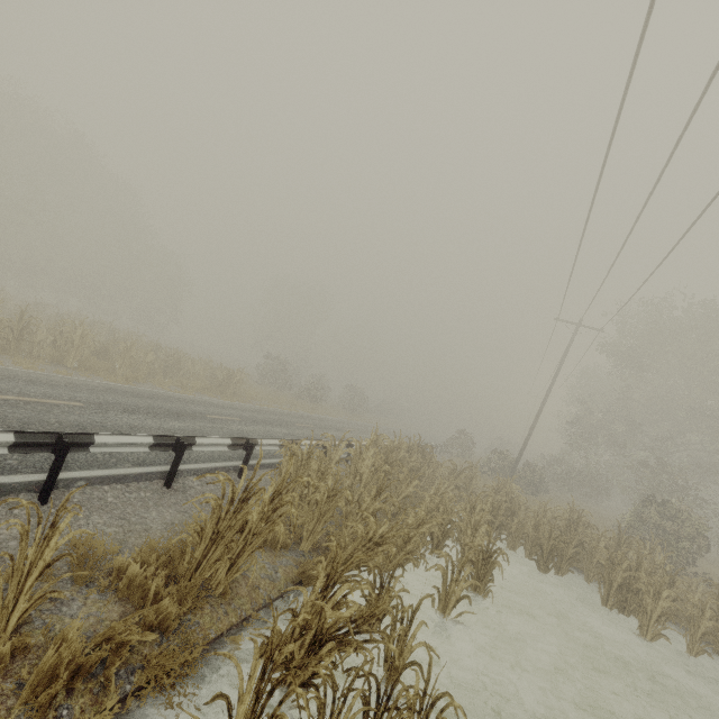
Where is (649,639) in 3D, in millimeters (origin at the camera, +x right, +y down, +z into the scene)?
(6696, 6463, 8289)

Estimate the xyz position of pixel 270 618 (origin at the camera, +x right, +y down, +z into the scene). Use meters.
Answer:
(-1.19, 3.45, 4.79)

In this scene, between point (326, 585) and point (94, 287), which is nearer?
point (326, 585)

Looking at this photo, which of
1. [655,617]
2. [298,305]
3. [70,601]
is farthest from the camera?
[298,305]

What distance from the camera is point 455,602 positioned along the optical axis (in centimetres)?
629

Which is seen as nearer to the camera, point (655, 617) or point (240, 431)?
point (655, 617)

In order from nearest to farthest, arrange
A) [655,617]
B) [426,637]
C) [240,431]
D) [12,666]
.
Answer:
[12,666]
[426,637]
[655,617]
[240,431]

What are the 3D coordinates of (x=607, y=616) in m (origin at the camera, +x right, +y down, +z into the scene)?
(6.39, 6.62, 9.27)

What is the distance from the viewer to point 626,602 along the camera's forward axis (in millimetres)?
9180

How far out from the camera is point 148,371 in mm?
18703

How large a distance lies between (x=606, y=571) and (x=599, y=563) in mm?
2219

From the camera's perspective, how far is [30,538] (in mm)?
4230

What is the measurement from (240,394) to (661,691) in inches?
895

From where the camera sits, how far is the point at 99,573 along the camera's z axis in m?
3.85

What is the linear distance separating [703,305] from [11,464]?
34928 millimetres

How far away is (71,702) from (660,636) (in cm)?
1113

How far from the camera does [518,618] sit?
26.8ft

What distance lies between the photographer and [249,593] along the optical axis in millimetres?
4805

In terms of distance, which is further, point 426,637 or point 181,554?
point 426,637
